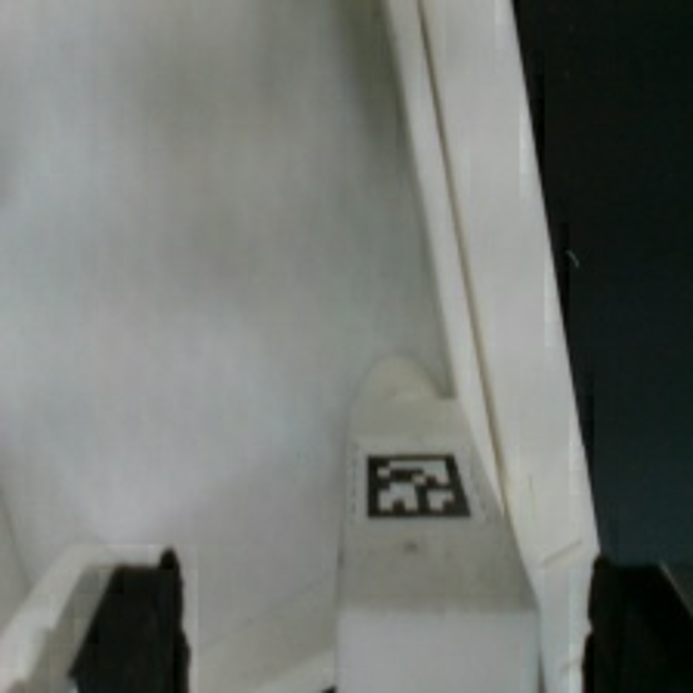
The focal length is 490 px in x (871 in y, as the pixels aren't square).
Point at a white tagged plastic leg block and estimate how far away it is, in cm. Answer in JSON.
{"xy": [437, 595], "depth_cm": 7.6}
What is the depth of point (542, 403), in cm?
13.4
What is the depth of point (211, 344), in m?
0.162
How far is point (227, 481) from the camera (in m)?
0.167
